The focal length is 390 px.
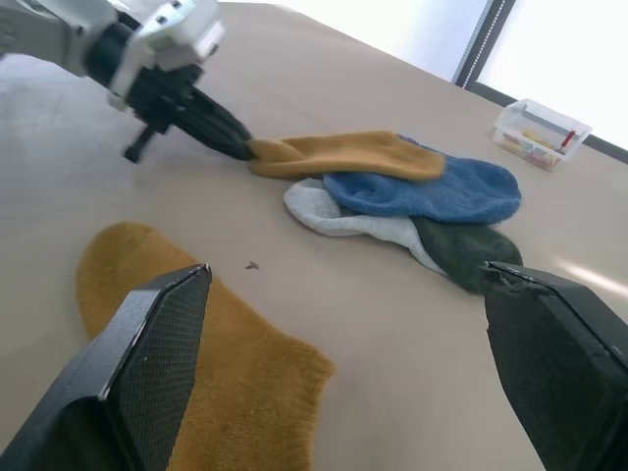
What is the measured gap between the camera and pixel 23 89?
0.355 m

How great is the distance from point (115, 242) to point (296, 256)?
0.370 ft

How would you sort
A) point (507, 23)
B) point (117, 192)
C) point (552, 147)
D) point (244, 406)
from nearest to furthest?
point (244, 406), point (117, 192), point (552, 147), point (507, 23)

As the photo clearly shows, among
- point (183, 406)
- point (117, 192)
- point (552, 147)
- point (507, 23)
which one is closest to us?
point (183, 406)

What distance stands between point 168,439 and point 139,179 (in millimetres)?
258

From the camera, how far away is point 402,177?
31.8 cm

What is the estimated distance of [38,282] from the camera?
0.209 metres

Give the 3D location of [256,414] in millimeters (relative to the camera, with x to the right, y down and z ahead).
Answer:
(-23, 79, 170)

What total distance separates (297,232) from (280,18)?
0.695 m

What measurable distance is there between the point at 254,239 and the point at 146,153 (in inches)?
5.25

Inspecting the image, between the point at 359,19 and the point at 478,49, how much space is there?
281 millimetres

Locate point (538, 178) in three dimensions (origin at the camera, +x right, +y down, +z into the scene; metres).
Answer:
(0.275, -0.069, 0.462)

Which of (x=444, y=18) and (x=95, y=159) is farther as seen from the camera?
(x=444, y=18)

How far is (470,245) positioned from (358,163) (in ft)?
0.358

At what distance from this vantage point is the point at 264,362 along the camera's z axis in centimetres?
18.9

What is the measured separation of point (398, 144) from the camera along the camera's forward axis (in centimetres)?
37.0

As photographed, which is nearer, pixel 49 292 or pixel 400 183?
pixel 49 292

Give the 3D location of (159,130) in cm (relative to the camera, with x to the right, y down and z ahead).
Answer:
(-11.5, -8.1, 29.7)

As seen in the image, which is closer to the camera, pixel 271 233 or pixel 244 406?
pixel 244 406

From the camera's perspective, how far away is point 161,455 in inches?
2.72

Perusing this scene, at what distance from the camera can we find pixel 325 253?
0.275 m

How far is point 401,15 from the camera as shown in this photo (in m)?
0.847

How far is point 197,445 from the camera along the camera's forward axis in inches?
6.25
